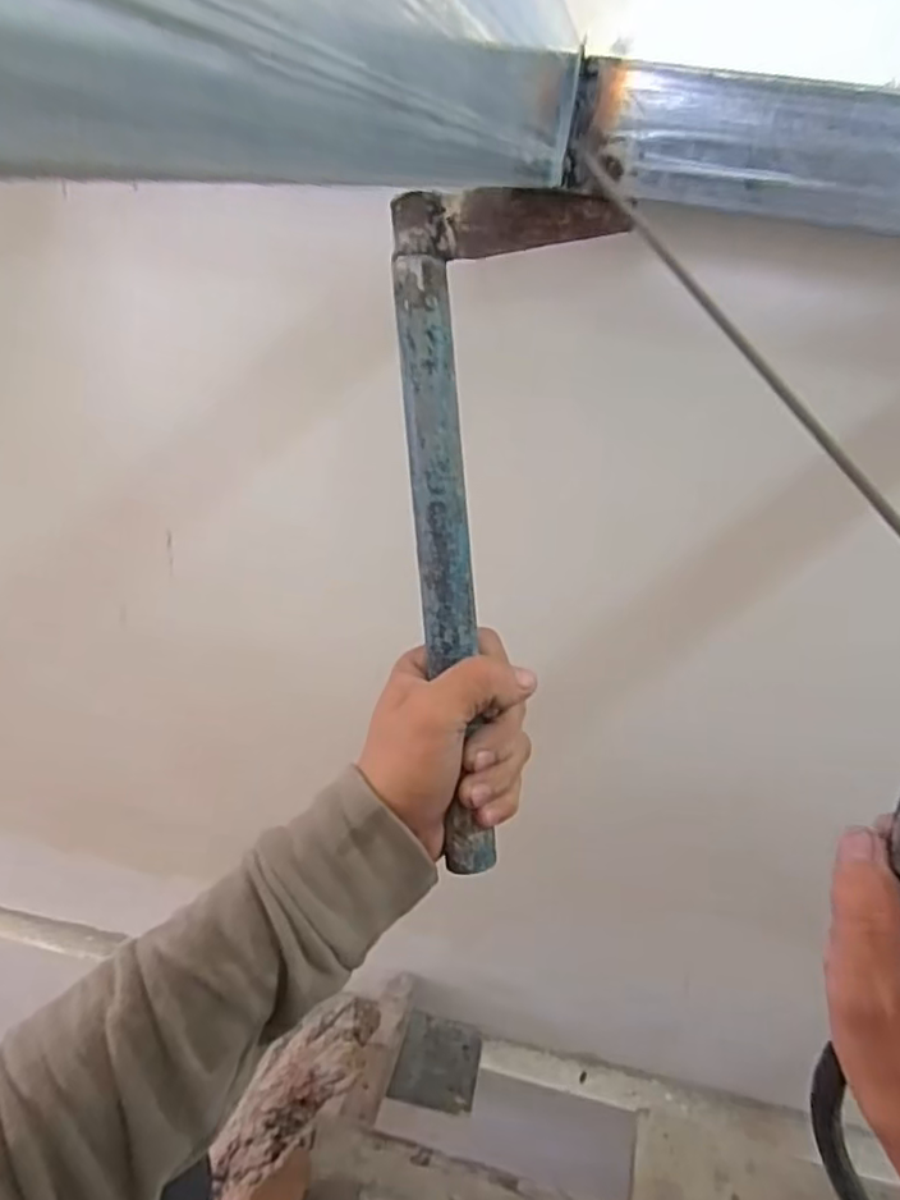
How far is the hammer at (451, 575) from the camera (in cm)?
35.7
